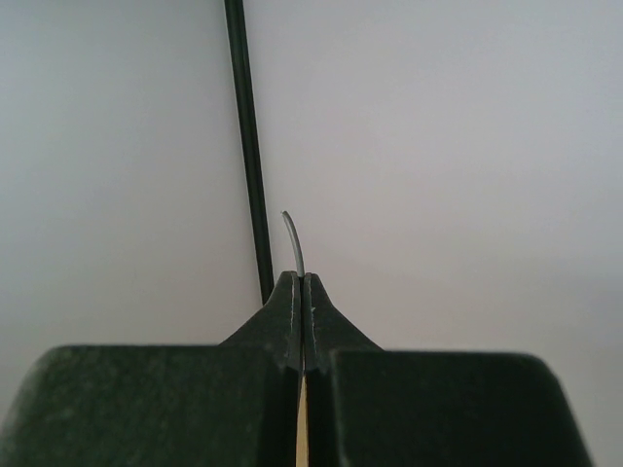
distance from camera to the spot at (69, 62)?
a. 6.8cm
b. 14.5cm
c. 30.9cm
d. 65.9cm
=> d. 65.9cm
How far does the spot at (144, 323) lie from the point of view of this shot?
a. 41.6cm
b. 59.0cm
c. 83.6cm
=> c. 83.6cm
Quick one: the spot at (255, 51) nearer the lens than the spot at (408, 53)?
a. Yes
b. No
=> b. No
